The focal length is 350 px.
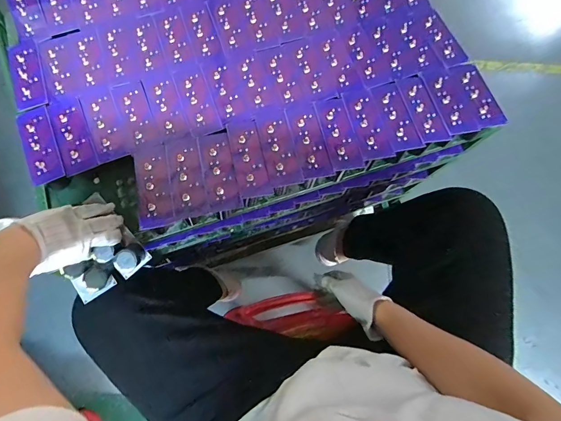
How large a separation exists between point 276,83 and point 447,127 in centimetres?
30.3

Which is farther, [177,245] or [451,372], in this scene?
[177,245]

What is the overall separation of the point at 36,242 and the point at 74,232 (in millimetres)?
56

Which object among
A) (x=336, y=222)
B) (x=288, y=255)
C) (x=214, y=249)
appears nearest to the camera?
(x=214, y=249)

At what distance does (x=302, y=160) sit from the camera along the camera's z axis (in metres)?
0.581

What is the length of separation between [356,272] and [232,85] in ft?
1.873

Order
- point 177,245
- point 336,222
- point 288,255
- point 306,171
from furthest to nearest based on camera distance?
point 288,255 → point 336,222 → point 177,245 → point 306,171

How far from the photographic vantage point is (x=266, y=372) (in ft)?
1.861

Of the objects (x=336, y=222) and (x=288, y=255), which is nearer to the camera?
(x=336, y=222)

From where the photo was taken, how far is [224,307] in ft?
3.709

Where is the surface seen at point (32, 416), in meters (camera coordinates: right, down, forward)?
(-0.132, 0.109, 0.181)

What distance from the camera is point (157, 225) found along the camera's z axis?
523 mm

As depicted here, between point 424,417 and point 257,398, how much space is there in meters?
0.320

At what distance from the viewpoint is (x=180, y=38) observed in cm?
61.9

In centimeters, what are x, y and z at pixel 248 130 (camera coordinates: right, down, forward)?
(-5.5, -13.7, 58.7)

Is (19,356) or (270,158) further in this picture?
(270,158)

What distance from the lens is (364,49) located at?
2.185 ft

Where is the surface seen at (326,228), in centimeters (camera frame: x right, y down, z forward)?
(13.2, 4.9, 108.3)

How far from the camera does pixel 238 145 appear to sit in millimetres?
577

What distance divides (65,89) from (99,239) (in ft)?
0.965

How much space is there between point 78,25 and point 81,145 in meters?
0.251

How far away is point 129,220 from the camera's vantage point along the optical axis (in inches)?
22.51

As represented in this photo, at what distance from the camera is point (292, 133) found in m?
0.594
